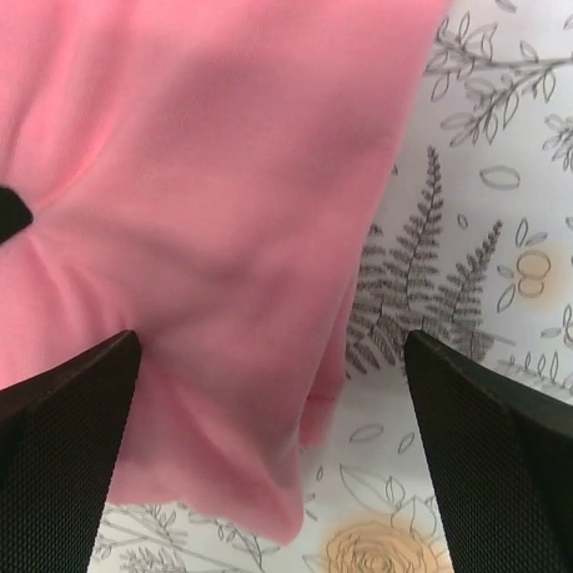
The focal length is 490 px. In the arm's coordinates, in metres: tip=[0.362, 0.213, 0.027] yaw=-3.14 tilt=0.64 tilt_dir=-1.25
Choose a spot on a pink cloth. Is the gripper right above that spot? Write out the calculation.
Pink cloth: pixel (195, 129)
Where the gripper would land: (270, 341)
Error right in the image ≈ -0.017 m
Error up in the image ≈ 0.061 m
Image right, in the arm's axes = (cos(yaw), sin(yaw)) = (cos(-3.14), sin(-3.14)) = (-1.000, -0.002)
Image up, in the arm's axes = (-sin(yaw), cos(yaw)) = (0.002, -1.000)
Move = error right × image right + error up × image up = -0.017 × (-1.000, -0.002) + 0.061 × (0.002, -1.000) = (0.017, -0.061) m
Goal = tip + move = (0.362, 0.213) + (0.017, -0.061) = (0.379, 0.152) m
Distance to move = √(0.017² + (-0.061)²) = 0.063 m
Lined up (within 0.02 m)? 0.063 ≥ 0.02, so no
